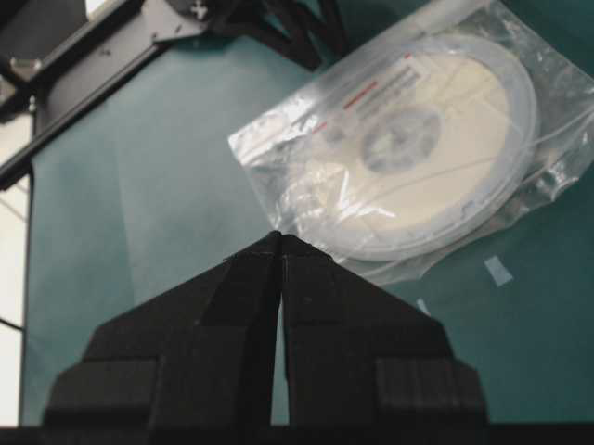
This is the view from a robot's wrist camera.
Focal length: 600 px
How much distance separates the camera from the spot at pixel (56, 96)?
Approximately 0.757 metres.

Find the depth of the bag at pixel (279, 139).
About 0.479 metres.

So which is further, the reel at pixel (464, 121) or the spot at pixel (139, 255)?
The spot at pixel (139, 255) is further.

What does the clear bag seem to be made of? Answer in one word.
Plastic

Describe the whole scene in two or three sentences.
A clear bag holding a round, pale reel-like item with a grey centre lies on a dark green surface. Black gripper fingers reach in from the bottom of the view, and a dark frame-like structure is at the upper left. A couple of small pale scraps lie on the surface near the bag.

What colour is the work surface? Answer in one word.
Green

